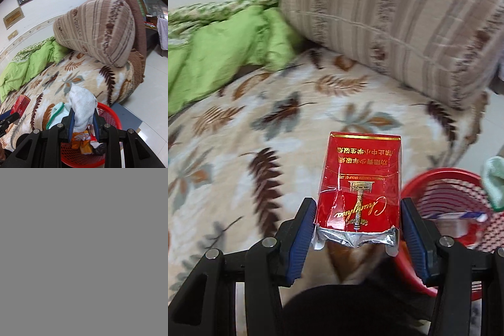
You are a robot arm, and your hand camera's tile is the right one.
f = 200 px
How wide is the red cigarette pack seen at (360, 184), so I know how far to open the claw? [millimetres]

49 millimetres

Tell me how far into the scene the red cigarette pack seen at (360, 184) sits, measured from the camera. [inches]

4.8 inches

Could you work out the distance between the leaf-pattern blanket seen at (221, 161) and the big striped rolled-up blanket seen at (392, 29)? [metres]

0.486 metres

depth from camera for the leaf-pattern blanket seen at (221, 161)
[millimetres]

322 millimetres

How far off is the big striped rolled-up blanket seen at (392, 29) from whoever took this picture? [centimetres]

43.5 centimetres

